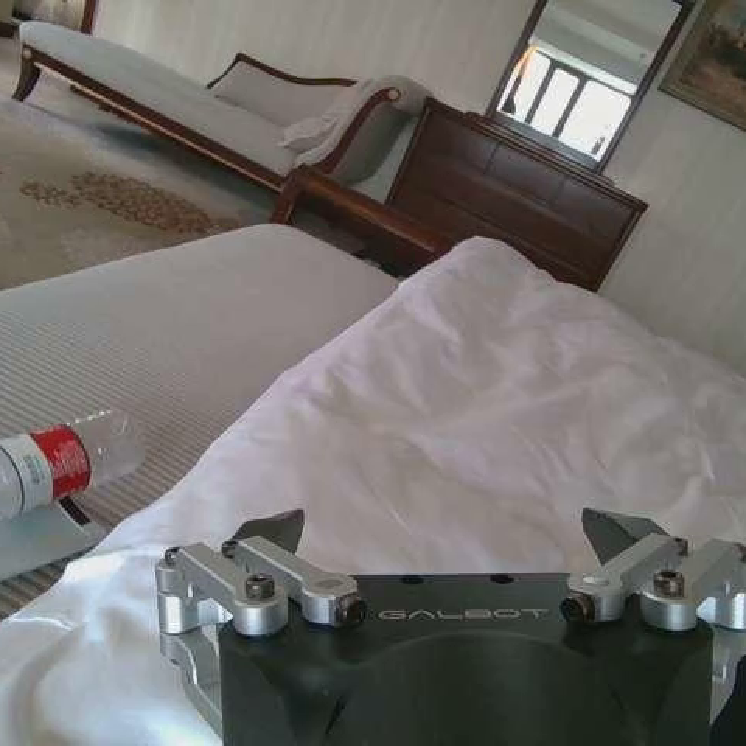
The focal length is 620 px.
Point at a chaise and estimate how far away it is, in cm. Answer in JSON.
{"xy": [261, 120], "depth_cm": 318.3}
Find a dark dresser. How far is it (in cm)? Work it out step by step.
Location: (473, 177)
Edges: (410, 149), (617, 252)
Size in the image = √((617 - 410)² + (252 - 149)²) = 231 px
Physical size ≈ 110.2 cm
Depth = focal length · physical size / size in the image = 620 · 110.2 / 231 = 295.8 cm
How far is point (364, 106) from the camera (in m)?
2.653
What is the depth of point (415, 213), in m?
3.025
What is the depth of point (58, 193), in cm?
225.1
